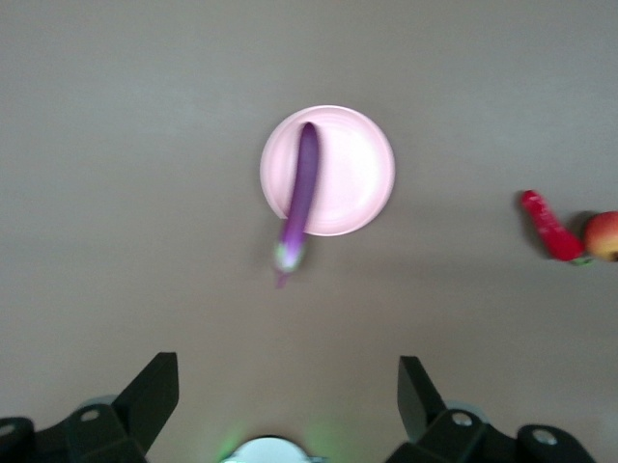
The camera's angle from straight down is 12°.
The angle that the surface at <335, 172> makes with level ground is 1°.
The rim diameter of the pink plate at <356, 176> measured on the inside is 19cm.
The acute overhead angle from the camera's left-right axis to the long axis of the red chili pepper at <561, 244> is 45°.
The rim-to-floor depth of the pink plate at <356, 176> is 2cm.
